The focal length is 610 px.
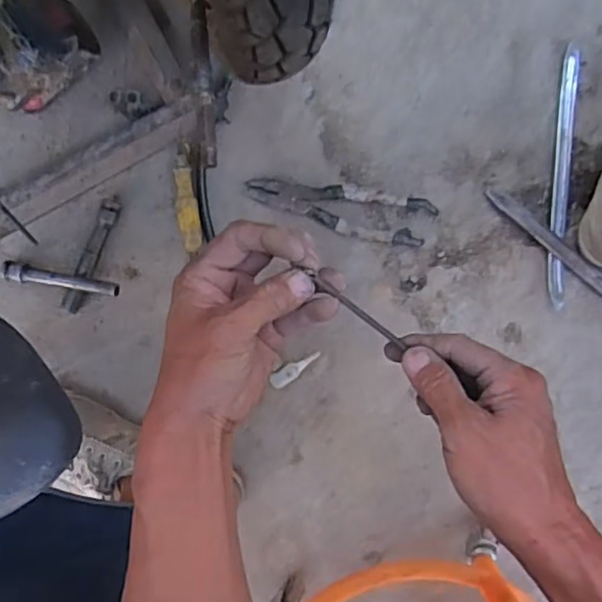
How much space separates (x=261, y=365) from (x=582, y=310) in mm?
457

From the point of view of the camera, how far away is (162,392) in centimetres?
38.6

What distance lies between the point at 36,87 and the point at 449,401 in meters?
0.512

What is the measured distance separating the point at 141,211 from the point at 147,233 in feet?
0.083

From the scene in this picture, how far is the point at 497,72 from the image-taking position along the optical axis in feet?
2.257

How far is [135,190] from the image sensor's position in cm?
68.9

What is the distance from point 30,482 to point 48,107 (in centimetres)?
52.3

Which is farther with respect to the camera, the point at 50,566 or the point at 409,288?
the point at 409,288

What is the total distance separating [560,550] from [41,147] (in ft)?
2.073

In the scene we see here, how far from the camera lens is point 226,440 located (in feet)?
1.305

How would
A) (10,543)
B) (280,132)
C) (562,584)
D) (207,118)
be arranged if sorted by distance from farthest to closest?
(280,132), (10,543), (207,118), (562,584)

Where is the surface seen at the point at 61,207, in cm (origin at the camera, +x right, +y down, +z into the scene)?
(-26.5, -10.4, 68.4)

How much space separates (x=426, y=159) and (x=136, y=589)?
52.6 cm

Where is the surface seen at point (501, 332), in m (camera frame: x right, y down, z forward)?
(0.234, 0.037, 0.711)

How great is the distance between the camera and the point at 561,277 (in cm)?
70.2

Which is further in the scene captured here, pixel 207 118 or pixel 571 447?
pixel 571 447

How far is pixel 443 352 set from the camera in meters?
0.385

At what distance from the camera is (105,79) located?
0.678 metres

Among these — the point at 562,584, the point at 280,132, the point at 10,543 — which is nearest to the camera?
the point at 562,584

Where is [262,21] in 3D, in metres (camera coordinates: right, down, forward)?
(-0.023, -0.167, 0.365)

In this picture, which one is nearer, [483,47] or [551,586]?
[551,586]

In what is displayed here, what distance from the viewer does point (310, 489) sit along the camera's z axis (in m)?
0.713

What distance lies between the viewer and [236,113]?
67.2cm
